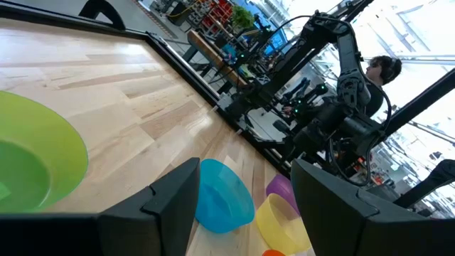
The left/right displacement of the lime bowl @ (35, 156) relative to the tool tip is 20.2 cm to the left.
The fingertips would come level with the lime bowl after a forward move of 10.6 cm.
